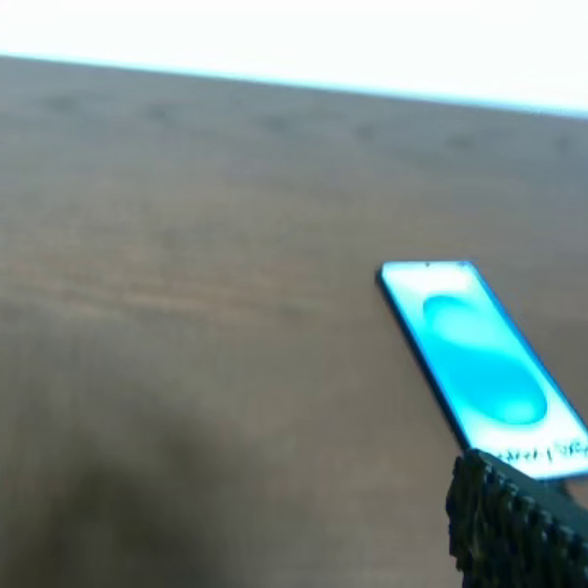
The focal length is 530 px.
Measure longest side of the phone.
roughly 16.1 cm
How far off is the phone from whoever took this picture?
roughly 28.8 cm
